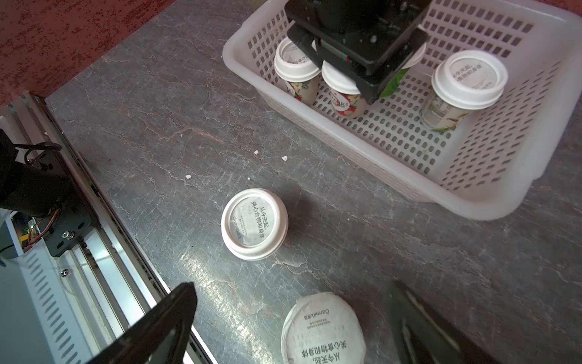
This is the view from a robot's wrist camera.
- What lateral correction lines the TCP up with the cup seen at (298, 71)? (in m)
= right 0.012
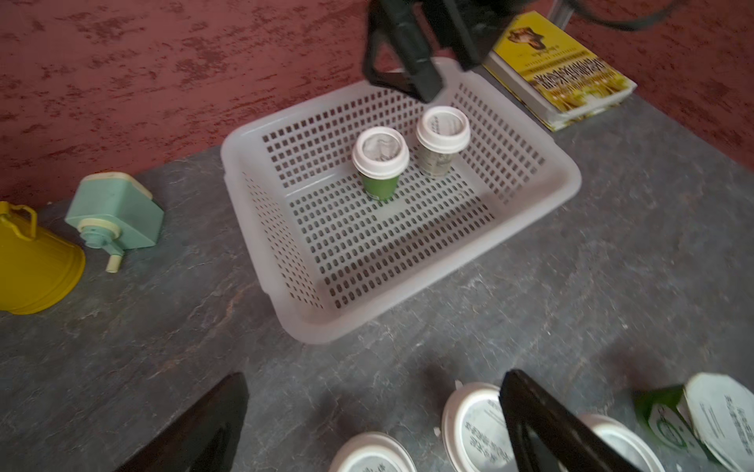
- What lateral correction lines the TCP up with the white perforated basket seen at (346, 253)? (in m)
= left 0.037
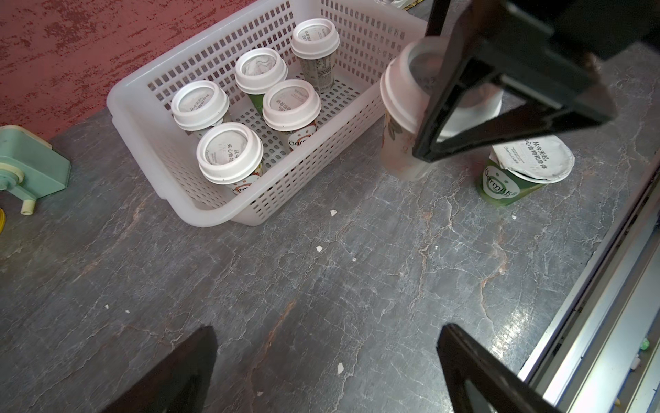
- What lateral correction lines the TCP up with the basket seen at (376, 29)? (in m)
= right 0.070
